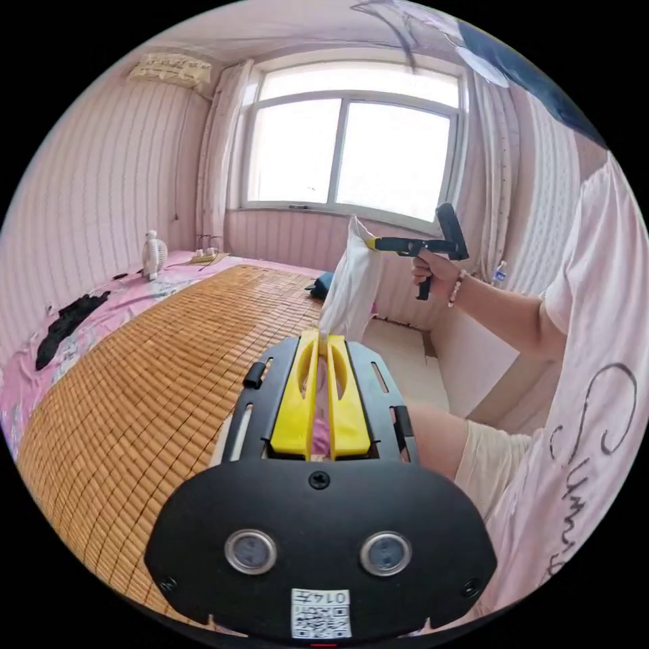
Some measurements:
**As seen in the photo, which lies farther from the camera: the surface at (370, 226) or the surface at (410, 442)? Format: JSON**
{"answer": "surface at (370, 226)"}

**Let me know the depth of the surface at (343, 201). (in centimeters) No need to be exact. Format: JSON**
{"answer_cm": 163}

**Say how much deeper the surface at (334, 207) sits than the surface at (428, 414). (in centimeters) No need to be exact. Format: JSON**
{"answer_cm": 131}

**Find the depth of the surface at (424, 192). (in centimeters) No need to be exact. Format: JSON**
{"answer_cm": 136}

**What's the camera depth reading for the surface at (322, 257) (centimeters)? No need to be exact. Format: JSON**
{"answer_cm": 182}

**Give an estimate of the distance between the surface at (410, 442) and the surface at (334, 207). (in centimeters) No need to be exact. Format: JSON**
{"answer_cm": 201}

